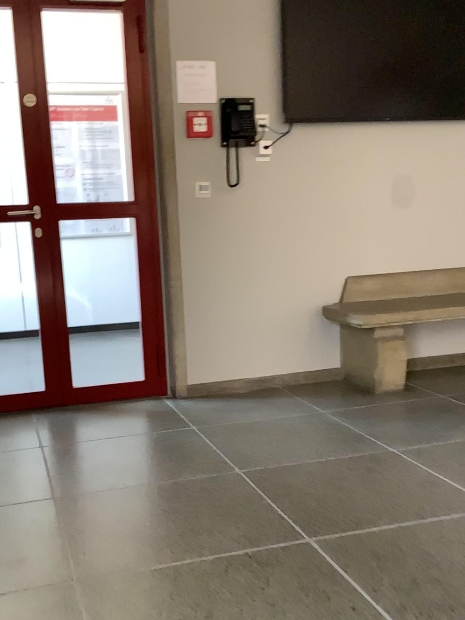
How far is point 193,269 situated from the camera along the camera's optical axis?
4196 mm

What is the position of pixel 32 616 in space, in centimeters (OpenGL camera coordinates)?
(-52, -79, -187)

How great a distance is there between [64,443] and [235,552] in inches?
55.1

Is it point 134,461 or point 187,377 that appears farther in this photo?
point 187,377

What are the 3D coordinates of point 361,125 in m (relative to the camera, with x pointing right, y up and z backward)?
(0.74, 1.06, -4.39)

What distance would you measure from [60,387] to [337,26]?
2.50 m

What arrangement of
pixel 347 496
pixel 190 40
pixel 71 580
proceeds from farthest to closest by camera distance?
pixel 190 40
pixel 347 496
pixel 71 580

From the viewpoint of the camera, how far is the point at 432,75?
14.6ft

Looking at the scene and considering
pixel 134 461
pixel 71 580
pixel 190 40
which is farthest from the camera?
pixel 190 40

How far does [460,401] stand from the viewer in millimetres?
3854

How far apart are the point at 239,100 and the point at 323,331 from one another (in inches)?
55.7

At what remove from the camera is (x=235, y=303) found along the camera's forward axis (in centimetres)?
429

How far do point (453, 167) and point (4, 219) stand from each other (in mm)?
2654

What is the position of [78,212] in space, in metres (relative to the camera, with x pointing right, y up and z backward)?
(-0.85, 0.54, -4.13)

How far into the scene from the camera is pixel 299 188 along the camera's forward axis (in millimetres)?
4331

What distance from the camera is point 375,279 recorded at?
452 cm

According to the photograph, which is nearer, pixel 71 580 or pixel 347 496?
pixel 71 580

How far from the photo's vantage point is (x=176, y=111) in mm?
4058

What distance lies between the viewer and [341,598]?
193cm

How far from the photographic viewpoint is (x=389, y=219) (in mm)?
4539

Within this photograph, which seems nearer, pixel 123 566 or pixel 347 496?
pixel 123 566

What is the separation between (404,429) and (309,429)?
0.43 metres

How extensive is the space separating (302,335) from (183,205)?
3.42 feet
